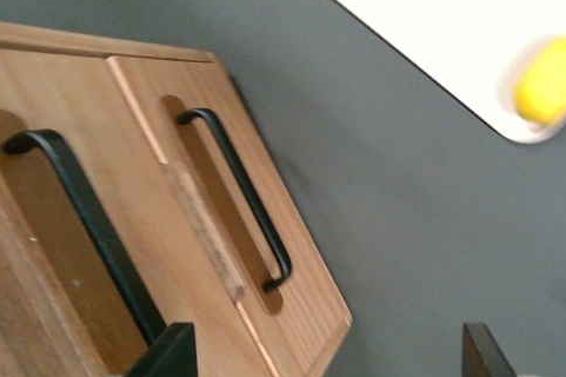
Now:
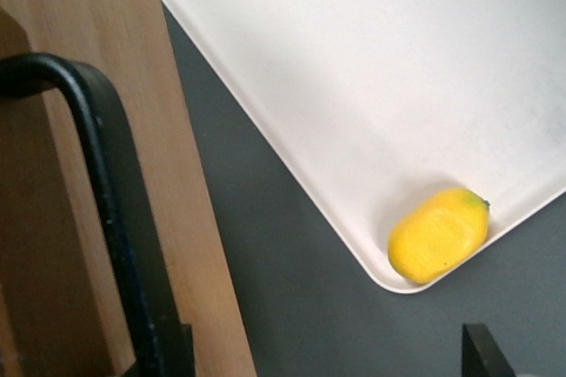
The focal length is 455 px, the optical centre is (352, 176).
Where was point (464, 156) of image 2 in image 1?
[564, 9]
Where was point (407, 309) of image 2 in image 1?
[537, 155]
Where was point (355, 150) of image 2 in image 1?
[466, 30]
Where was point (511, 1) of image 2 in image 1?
out of view
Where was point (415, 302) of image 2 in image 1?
[544, 147]
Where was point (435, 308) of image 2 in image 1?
[562, 148]
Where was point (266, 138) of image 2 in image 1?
[387, 41]
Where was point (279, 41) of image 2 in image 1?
out of view
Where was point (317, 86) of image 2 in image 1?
out of view
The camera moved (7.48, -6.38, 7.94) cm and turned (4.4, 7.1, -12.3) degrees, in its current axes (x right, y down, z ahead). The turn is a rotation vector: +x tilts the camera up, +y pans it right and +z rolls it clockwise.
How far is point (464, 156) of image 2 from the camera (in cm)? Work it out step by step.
Match in image 1: (564, 9)
Lens distortion: small
With the camera's turn undone = (564, 9) rotated by (-4.4, -7.1, 12.3) degrees = (520, 94)
Disparity in y = 94 − 156 = -62 px
Pixels from centre = 94 − 176 = -82 px
Depth = (focal length × move down − pixels from centre × move ahead) / disparity = (455 × (-6.38) − (-82) × 7.94) / (-62) = (-2902.9 − (-651.08)) / (-62) = -2251.82 / (-62) = 36.3 cm
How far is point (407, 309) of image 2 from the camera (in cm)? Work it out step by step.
Match in image 1: (537, 155)
Lens distortion: small
With the camera's turn undone = (537, 155) rotated by (-4.4, -7.1, 12.3) degrees = (471, 222)
Disparity in y = 222 − 309 = -87 px
Pixels from centre = 222 − 176 = 46 px
Depth = (focal length × move down − pixels from centre × move ahead) / disparity = (455 × (-6.38) − 46 × 7.94) / (-87) = (-2902.9 − 365.24) / (-87) = -3268.14 / (-87) = 37.6 cm
